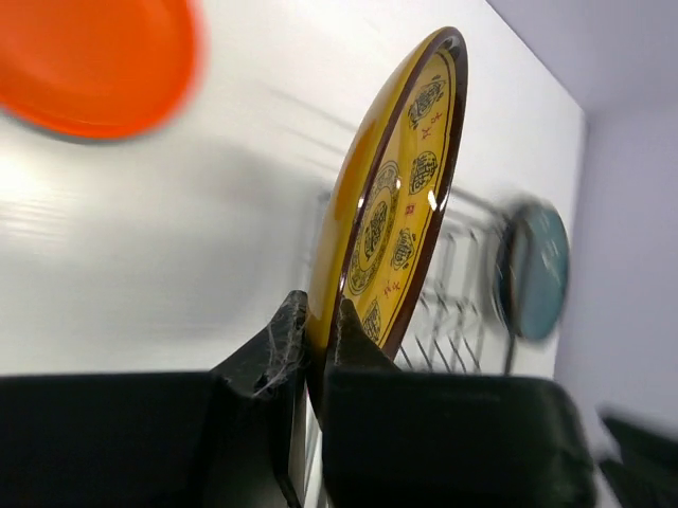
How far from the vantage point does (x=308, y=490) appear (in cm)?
41.0

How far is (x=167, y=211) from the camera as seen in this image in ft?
1.00

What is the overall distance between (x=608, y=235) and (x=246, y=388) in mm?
934

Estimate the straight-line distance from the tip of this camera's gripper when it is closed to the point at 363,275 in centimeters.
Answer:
5.1

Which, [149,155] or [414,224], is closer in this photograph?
[414,224]

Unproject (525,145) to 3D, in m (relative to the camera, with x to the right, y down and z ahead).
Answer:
(0.304, -0.183, 0.674)

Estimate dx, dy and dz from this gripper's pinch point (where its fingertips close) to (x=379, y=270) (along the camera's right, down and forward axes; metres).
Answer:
(0.026, -0.010, 0.060)

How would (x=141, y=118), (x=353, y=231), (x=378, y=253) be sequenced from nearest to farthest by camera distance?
(x=353, y=231)
(x=378, y=253)
(x=141, y=118)

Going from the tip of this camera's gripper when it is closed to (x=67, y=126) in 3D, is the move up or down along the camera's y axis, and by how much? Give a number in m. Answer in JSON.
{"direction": "up", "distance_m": 0.097}

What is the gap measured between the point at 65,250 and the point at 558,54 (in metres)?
0.74

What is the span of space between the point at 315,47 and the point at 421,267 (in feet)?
0.87

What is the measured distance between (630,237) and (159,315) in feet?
2.79

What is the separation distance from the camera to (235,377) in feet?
0.25

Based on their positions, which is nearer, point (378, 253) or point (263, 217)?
point (378, 253)

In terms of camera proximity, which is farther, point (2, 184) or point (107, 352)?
point (107, 352)

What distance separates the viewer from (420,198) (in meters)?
0.21

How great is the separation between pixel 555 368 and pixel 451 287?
1.486 feet

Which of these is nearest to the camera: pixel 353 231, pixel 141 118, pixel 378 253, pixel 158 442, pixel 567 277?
pixel 158 442

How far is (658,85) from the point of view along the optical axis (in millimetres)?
706

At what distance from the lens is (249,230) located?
351mm

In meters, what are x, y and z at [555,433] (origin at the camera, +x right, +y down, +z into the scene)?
(0.016, 0.013, 0.031)

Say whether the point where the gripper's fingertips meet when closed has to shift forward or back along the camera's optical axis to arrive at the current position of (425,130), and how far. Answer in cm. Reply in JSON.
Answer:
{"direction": "forward", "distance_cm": 4.4}

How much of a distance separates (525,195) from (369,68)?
1.274ft

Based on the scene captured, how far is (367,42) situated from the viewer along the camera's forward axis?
16.80 inches

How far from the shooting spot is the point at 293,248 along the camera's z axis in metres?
0.38

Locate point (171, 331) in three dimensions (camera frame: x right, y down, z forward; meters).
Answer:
(-0.127, 0.056, 0.313)

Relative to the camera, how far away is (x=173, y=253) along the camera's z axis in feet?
1.01
